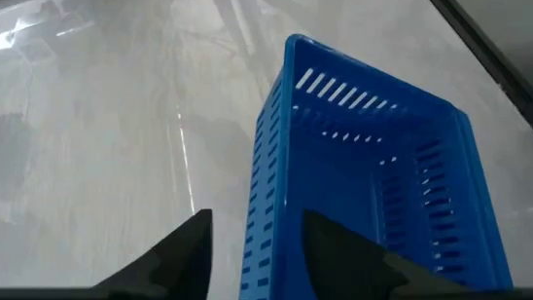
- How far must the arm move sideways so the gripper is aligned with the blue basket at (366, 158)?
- 9 centimeters to the right
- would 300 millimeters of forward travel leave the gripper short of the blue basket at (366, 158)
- no
